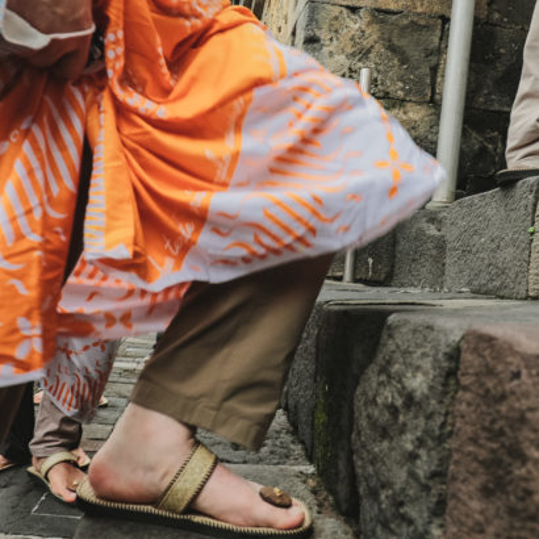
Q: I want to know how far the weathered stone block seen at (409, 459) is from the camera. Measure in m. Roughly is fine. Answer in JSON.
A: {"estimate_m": 0.74}
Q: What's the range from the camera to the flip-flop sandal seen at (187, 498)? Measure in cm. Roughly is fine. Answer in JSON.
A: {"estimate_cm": 87}
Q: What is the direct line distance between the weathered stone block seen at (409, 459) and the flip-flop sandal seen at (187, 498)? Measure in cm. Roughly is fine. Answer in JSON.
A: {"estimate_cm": 27}
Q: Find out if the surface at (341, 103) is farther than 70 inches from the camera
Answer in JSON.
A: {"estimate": false}
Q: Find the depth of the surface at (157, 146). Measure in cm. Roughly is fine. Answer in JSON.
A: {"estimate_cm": 79}
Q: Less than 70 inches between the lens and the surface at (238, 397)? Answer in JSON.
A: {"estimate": true}
